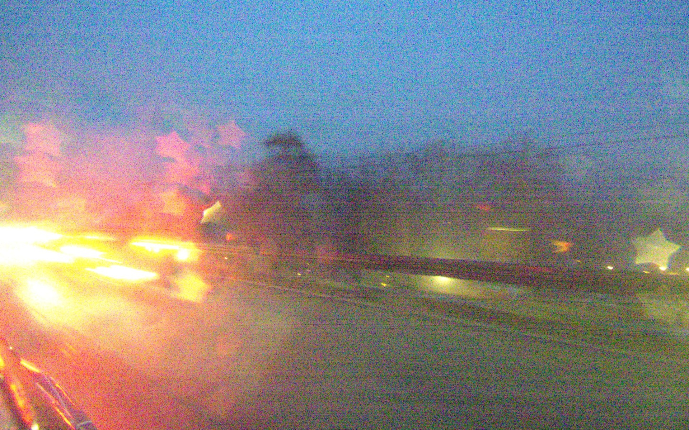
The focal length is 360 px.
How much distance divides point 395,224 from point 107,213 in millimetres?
37963

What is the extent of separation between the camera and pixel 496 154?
50.6m

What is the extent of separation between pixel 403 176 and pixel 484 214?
11.2m

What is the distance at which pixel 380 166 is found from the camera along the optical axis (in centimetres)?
5966

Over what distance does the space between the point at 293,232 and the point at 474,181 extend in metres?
33.1

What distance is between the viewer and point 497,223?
4536 centimetres

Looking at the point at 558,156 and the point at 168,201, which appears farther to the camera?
the point at 168,201

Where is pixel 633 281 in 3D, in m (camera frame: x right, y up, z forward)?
(3.66, -0.82, 4.45)

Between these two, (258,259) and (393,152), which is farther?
(393,152)

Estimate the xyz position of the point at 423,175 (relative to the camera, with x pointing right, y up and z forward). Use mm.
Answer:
(12323, 5521, 52418)

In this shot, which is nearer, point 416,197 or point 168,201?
point 416,197

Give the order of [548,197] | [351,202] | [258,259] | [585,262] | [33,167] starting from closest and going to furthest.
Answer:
[33,167] < [585,262] < [258,259] < [548,197] < [351,202]

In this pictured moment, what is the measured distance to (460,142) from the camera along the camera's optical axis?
5122 centimetres

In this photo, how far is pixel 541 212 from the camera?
43.3 metres

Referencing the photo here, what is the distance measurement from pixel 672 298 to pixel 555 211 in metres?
47.4

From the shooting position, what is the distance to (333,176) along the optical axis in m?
54.6

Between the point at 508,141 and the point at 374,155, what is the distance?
2167cm

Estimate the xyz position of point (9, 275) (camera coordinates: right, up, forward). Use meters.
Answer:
(-9.59, -1.76, 10.42)

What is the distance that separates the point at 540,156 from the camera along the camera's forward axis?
47.8 meters

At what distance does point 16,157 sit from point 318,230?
30546mm

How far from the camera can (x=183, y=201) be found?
58.4 m

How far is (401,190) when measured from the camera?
48426 millimetres

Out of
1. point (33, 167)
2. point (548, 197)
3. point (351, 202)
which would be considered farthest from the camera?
point (351, 202)
